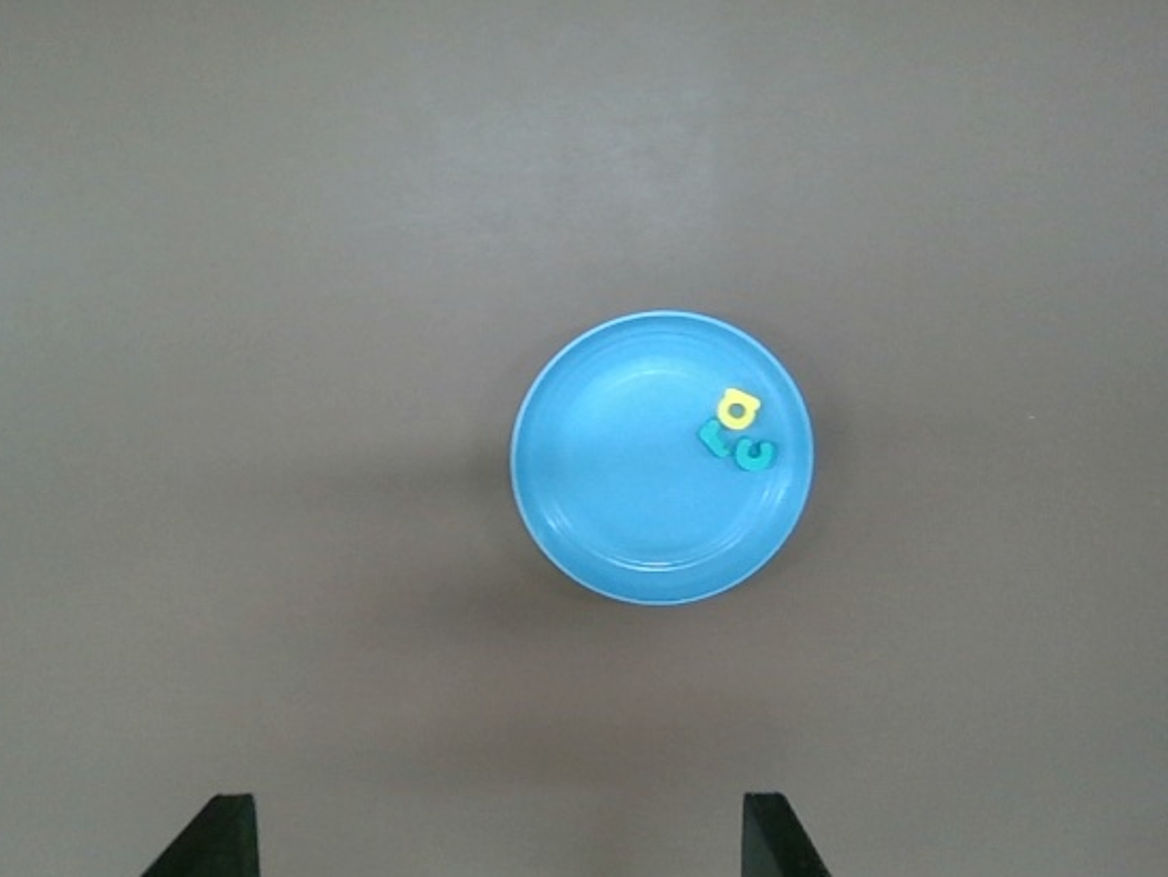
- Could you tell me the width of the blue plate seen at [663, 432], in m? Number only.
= 0.20
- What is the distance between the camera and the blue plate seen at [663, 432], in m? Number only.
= 0.56
